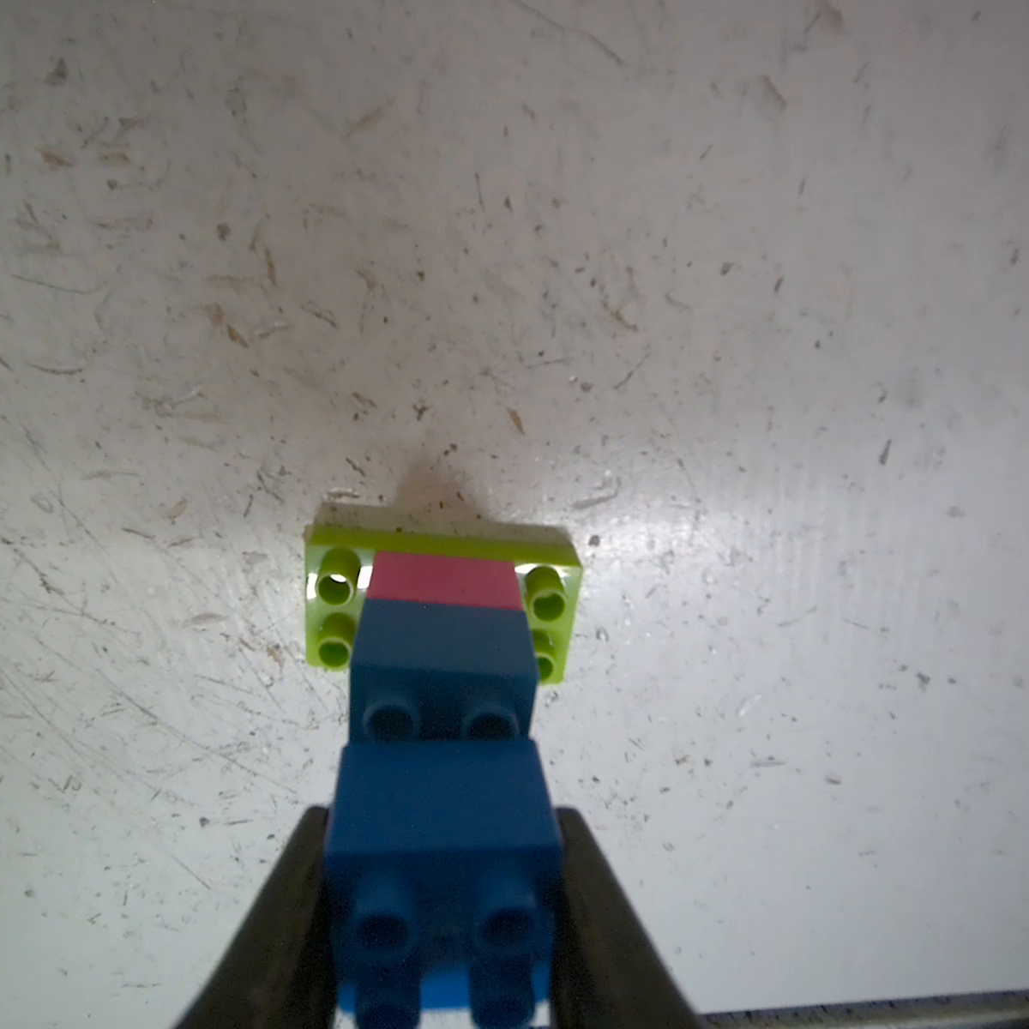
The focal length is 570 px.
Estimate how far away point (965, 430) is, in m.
0.13
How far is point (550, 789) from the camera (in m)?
0.17
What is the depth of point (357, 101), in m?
0.10
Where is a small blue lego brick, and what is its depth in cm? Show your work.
Position in the image: (442, 833)
Edge pixels: (327, 883), (559, 883)
Size in pixels = 559 - 327 = 232 px
True size ≈ 3.0 cm
Distance = focal length × true size / size in pixels = 570 × 3.0 / 232 = 7.4 cm
